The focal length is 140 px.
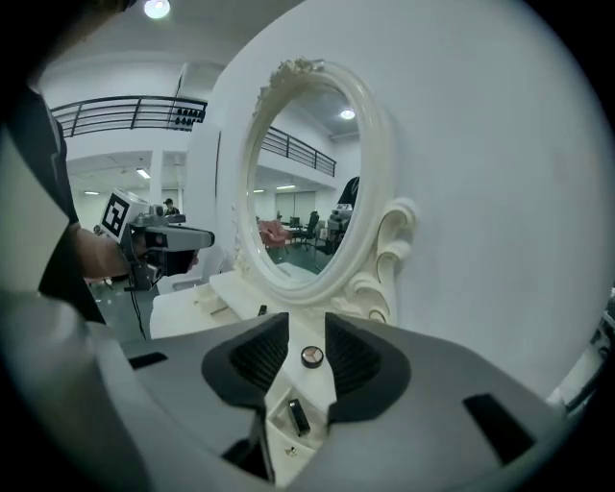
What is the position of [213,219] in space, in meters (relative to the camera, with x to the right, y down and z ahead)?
(-0.798, -0.216, 1.107)

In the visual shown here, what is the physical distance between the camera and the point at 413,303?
196 mm

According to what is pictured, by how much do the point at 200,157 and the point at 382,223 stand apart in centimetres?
142.8

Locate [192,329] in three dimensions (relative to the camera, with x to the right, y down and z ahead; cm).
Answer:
(-39.6, 29.2, 38.2)

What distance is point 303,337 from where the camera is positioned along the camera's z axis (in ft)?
1.099

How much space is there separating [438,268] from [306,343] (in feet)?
1.056

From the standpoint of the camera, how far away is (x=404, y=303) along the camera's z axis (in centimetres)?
20.4

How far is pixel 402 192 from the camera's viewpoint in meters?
0.185

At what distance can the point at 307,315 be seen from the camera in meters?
0.357

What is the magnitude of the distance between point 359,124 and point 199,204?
1.305 m

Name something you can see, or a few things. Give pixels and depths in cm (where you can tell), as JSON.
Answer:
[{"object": "round compact", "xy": [310, 357], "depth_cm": 26.2}, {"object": "dark stick", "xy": [300, 417]}]

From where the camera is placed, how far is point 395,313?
0.697 feet

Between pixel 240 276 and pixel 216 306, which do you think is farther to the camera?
pixel 240 276

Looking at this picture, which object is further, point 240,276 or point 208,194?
point 208,194

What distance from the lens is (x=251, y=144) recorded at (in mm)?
452

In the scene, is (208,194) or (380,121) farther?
(208,194)

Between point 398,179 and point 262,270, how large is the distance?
44.4 centimetres

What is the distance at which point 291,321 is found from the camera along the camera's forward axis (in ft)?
1.284
